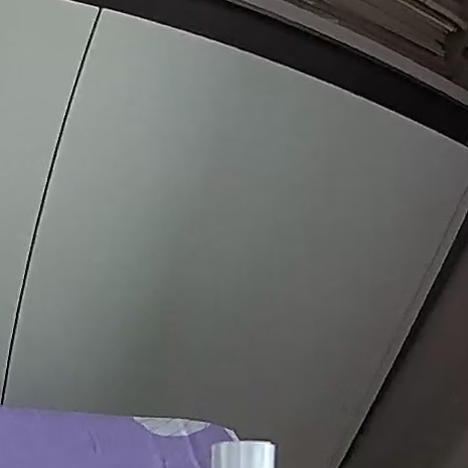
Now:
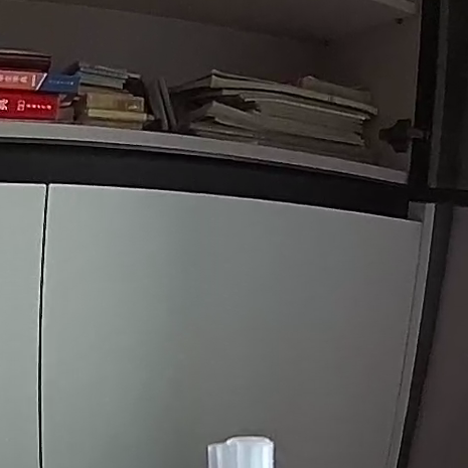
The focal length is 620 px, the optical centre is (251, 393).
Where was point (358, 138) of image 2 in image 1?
[440, 48]
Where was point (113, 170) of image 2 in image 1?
[176, 10]
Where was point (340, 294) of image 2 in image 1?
[377, 202]
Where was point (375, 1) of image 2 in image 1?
out of view
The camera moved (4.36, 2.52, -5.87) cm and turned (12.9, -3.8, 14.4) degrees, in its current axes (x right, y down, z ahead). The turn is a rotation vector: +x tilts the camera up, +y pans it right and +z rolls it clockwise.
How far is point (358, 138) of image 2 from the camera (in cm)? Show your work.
In image 1: (440, 48)
Lens distortion: too large to triangulate
Estimated depth ≈ 88.8 cm
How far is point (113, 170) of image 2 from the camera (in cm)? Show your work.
In image 1: (176, 10)
Lens distortion: too large to triangulate
Estimated depth ≈ 64.9 cm
